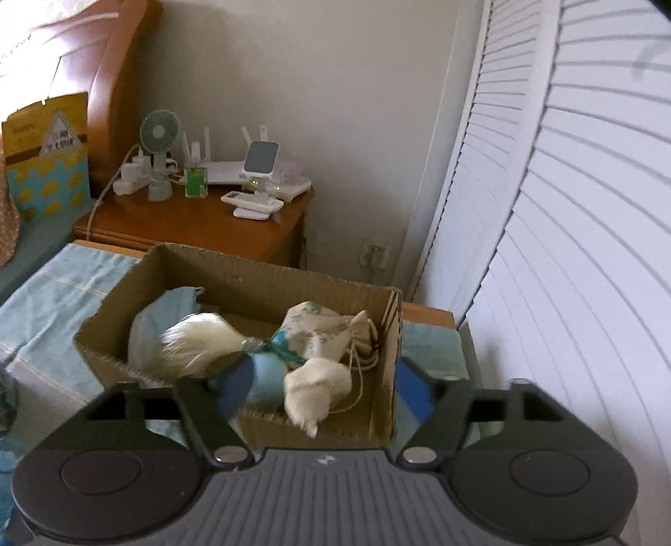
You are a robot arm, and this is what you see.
(1) How far away from the viewer does pixel [407, 210] sit?
(A) 853 mm (B) 4081 mm (C) 8925 mm (D) 1866 mm
Solution: A
(2) How much farther off is pixel [294, 105] than pixel [375, 288]?
(A) 481 mm (B) 257 mm
Solution: A
(3) Of the two, pixel [243, 224] and pixel [167, 432], which is closest to the camera?
(A) pixel [167, 432] (B) pixel [243, 224]
Solution: A
(4) Which would the camera see as farther away: pixel [521, 47] or pixel [203, 177]?
(A) pixel [203, 177] (B) pixel [521, 47]
Solution: A
